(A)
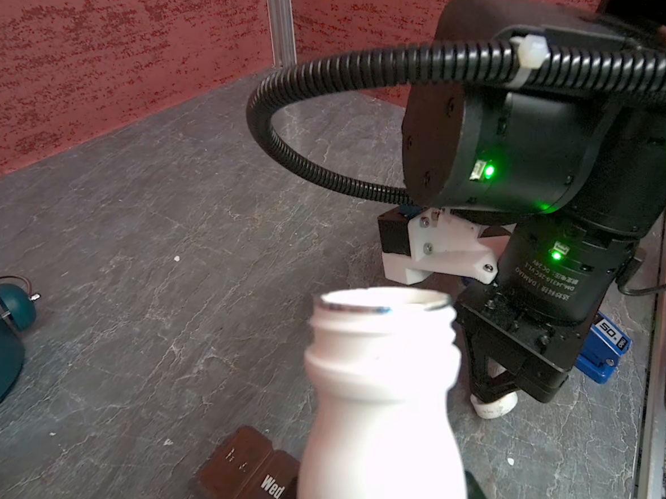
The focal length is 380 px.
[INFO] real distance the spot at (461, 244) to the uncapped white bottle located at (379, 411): 190 mm
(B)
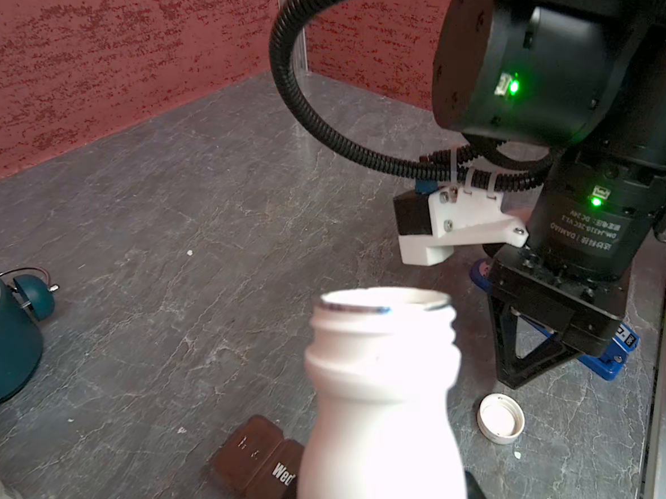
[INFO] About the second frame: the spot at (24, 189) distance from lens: 504 mm
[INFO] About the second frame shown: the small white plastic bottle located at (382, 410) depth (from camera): 62 mm
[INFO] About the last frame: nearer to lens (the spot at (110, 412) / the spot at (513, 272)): The spot at (513, 272)
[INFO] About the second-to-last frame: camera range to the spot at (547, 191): 139 mm
